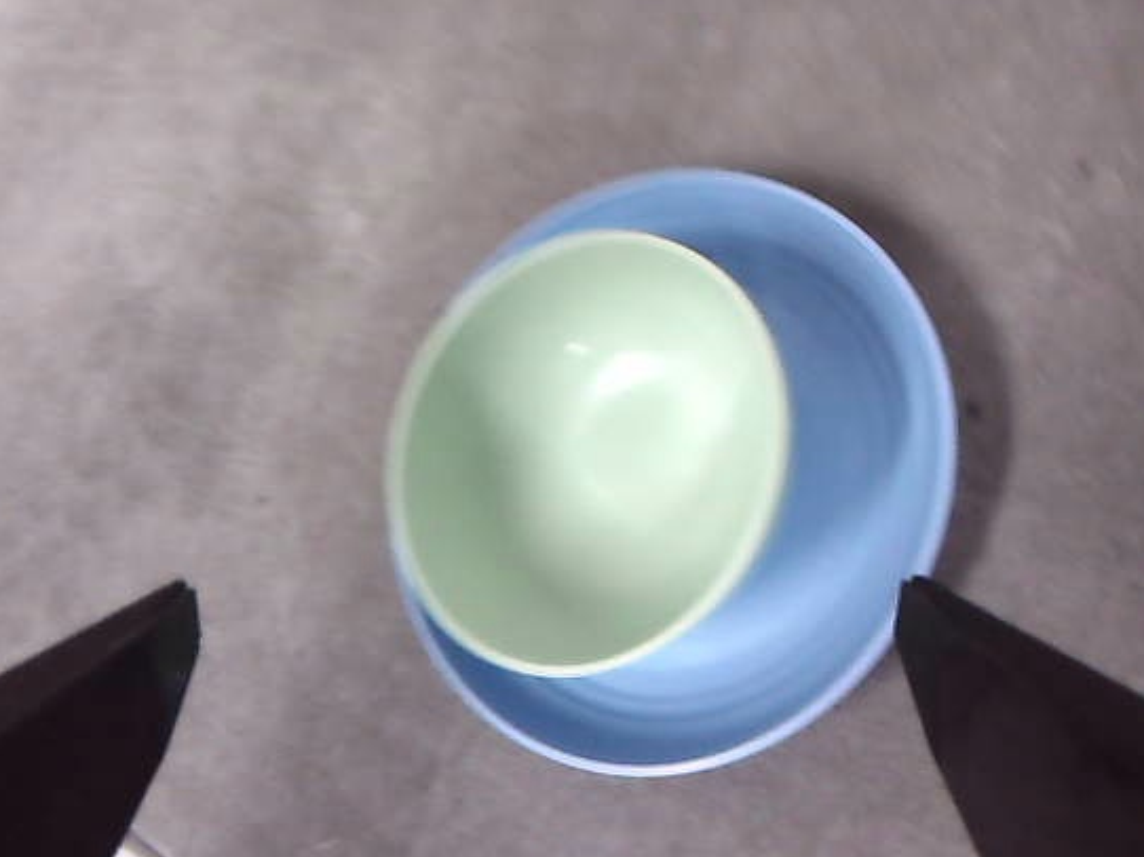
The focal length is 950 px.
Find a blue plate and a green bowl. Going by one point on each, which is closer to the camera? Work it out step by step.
Blue plate: at (790, 642), depth ~ 29.5 cm
Green bowl: at (587, 467), depth ~ 34.8 cm
Depths: 29.5 < 34.8
Answer: blue plate
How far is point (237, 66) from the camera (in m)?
0.54
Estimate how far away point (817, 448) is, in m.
0.31
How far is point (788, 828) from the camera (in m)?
0.28
